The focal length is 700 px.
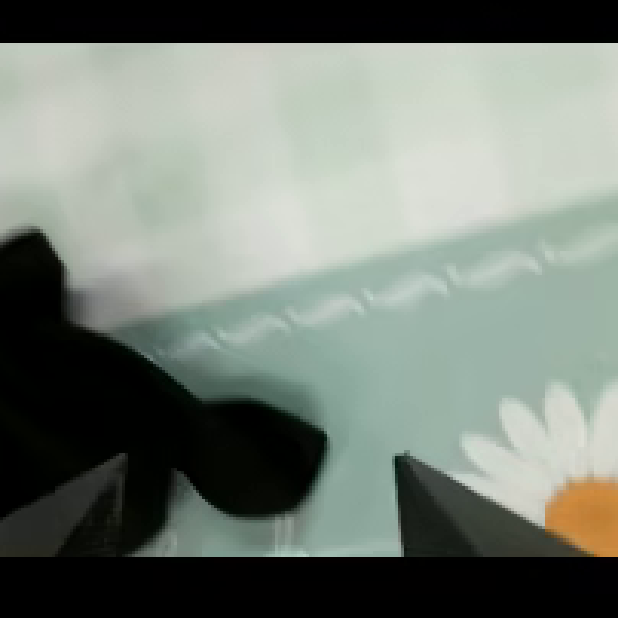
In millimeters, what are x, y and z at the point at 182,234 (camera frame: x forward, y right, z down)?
(326, -59, -35)

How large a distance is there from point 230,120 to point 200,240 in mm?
55

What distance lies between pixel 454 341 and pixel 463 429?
0.130 ft

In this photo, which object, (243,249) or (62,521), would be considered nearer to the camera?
(62,521)

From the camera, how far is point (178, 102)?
1.031 ft

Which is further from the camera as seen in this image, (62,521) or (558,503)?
(558,503)

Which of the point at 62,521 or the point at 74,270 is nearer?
the point at 62,521

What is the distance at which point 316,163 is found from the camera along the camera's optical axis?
11.92 inches

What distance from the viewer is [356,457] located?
0.32m

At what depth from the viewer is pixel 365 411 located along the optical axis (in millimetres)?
319

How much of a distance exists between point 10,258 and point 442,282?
202 mm

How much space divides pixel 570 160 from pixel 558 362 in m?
0.08

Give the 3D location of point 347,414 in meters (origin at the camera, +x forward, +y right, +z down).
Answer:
(0.321, 0.017, 0.048)

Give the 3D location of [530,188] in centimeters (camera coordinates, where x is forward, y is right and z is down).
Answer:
(28.3, 8.6, -4.7)

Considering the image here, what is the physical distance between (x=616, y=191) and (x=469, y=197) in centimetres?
5.2

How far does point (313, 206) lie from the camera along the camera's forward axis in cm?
30.7

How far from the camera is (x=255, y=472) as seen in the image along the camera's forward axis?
1.055ft

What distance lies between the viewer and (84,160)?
333 millimetres

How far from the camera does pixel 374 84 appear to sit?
0.953 ft

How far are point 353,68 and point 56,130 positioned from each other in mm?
147

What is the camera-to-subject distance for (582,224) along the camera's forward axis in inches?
11.02
